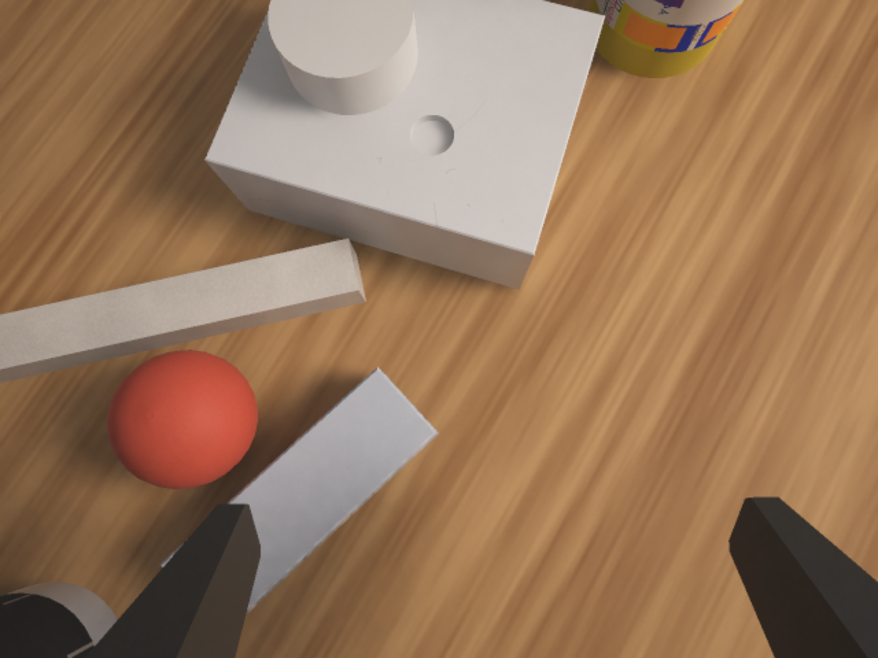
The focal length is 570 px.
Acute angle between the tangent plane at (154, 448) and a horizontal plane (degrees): 25
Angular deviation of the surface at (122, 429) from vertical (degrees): 62
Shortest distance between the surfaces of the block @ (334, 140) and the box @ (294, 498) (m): 0.044
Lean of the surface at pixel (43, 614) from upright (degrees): 0
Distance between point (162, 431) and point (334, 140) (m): 0.099
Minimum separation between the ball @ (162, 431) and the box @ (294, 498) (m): 0.008
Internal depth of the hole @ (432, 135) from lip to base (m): 0.003
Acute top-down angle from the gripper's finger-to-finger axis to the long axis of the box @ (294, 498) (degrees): 42
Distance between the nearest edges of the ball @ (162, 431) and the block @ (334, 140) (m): 0.056
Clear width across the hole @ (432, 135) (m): 0.014
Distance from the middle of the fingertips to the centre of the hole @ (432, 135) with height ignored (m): 0.110
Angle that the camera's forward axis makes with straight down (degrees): 11
